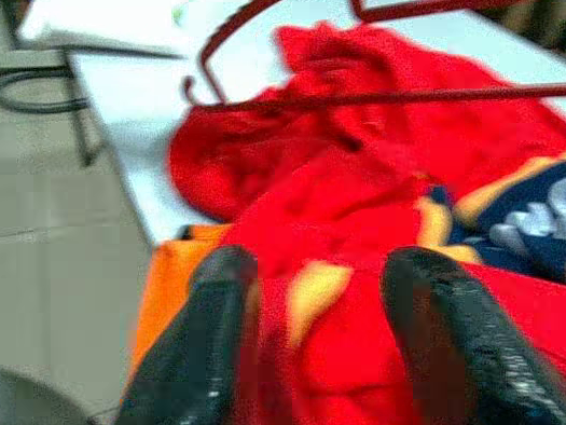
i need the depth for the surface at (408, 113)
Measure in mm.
343 millimetres
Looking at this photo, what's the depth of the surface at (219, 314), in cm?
6.7 centimetres
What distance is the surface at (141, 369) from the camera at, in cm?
6.1 centimetres
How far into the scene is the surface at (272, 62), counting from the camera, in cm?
49.2 centimetres
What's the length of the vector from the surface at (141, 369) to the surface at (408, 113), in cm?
32.1 centimetres
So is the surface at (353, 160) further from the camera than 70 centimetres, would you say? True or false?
False
